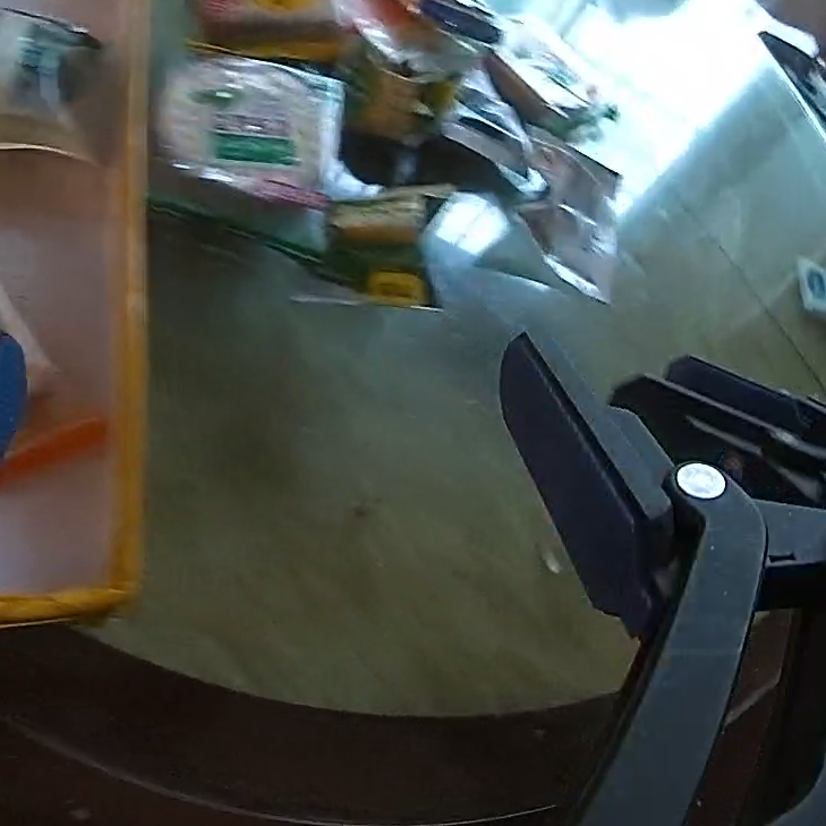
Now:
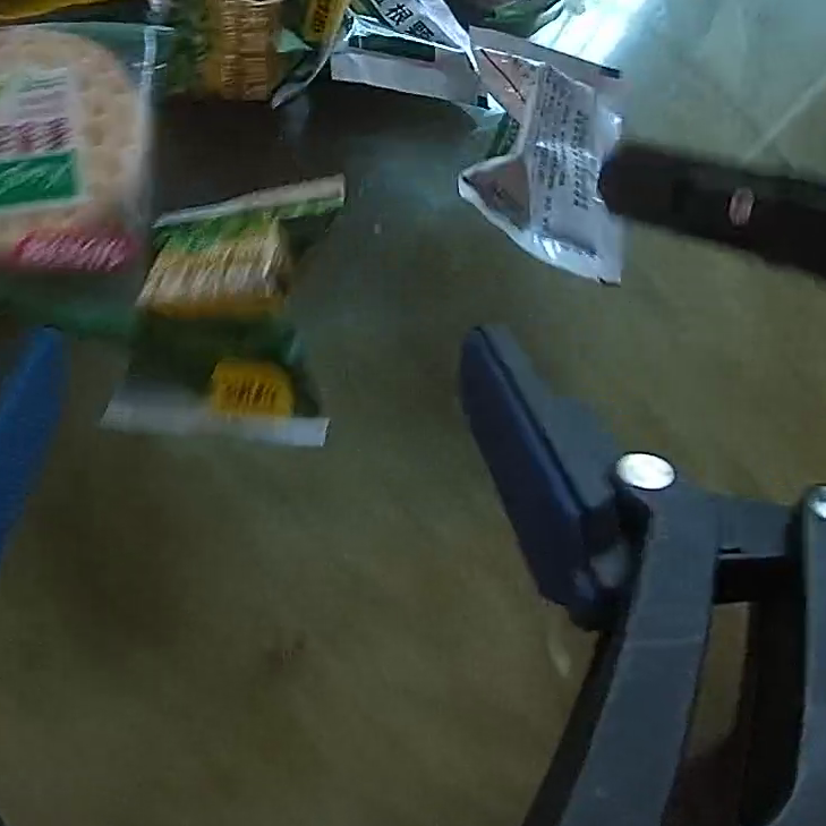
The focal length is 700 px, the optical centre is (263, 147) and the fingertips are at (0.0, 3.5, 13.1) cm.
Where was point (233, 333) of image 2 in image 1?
[390, 251]
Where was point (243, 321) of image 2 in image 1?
[398, 243]
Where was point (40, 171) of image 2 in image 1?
[270, 146]
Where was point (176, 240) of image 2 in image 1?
[348, 203]
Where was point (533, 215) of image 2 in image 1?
[554, 248]
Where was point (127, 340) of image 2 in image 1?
[314, 251]
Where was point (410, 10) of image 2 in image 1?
[488, 109]
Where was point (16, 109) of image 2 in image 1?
[253, 107]
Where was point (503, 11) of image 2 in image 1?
[549, 121]
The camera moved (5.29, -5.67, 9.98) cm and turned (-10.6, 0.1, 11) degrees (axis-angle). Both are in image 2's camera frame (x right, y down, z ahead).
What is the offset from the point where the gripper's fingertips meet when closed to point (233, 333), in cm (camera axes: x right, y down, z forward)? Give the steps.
Same point in image 1: (390, 251)
Lens distortion: small
Corrected for the turn = (390, 251) rotated by (10.6, -0.1, -11) degrees = (393, 96)
Shift in y = 96 - 333 = -237 px
Pixels from centre = 96 - 147 = -51 px
Depth = (focal length * move down - pixels from centre * move ahead) / shift = (700 * (-5.67) - (-51) * 9.98) / (-237) = (-3969 - (-508.98)) / (-237) = -3460.02 / (-237) = 14.6 cm
Right of the camera = (x - centre x) * depth / focal length = (233 - 263) * 14.6 / 700 = -0.6 cm
Down from the camera = (y - centre y) * depth / focal length = (333 - 147) * 14.6 / 700 = 3.9 cm
From the fingertips = (right, down, depth) - fingertips = (-0.6, 3.9, 14.6) - (0.0, 3.5, 13.1) = (-0.6, 0.4, 1.5) cm
Between the fingers? maybe
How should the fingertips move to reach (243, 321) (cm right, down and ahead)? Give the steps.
Same point in image 1: (398, 243)
Lens distortion: small
Corrected for the turn = (398, 243) rotated by (10.6, -0.1, -11) degrees = (399, 86)
Shift in y = 86 - 321 = -235 px
Pixels from centre = 86 - 147 = -61 px
Depth = (focal length * move down - pixels from centre * move ahead) / shift = (700 * (-5.67) - (-61) * 9.98) / (-235) = (-3969 - (-608.78)) / (-235) = -3360.22 / (-235) = 14.3 cm
Right of the camera = (x - centre x) * depth / focal length = (243 - 263) * 14.3 / 700 = -0.4 cm
Down from the camera = (y - centre y) * depth / focal length = (321 - 147) * 14.3 / 700 = 3.6 cm
From the fingertips = (right, down, depth) - fingertips = (-0.4, 3.6, 14.3) - (0.0, 3.5, 13.1) = (-0.4, 0.1, 1.2) cm
Between the fingers? maybe
